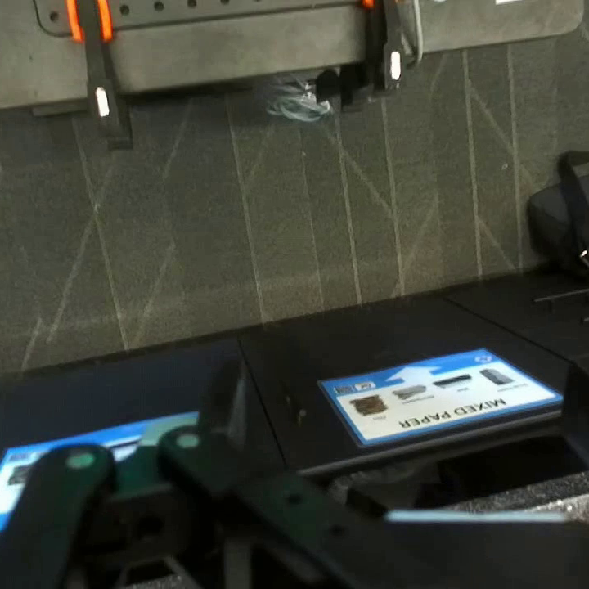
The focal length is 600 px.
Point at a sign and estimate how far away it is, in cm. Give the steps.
Pixel: (458, 389)
Opposite edges: (342, 414), (528, 375)
Size in the image = √((528 - 342)² + (414 - 375)²) = 190 px
Physical size ≈ 27.3 cm
Depth = focal length × physical size / size in the image = 600 × 27.3 / 190 = 86.2 cm
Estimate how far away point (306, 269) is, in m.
1.334
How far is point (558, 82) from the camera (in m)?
1.345
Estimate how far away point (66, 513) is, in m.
0.093
